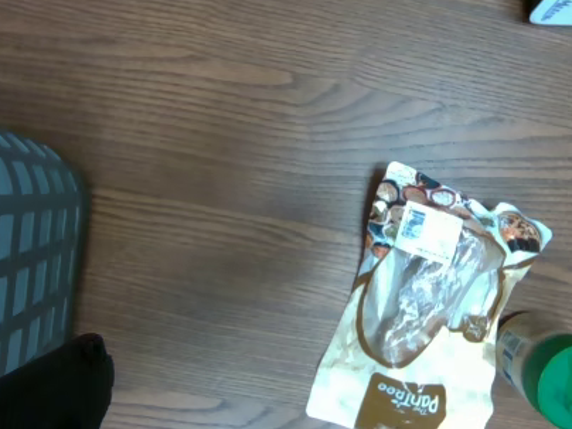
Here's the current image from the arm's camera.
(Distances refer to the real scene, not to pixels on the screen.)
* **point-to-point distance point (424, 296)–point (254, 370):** 159 mm
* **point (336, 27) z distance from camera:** 382 mm
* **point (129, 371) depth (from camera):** 412 mm
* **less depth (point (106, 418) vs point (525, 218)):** Point (525, 218)
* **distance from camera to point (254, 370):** 406 mm
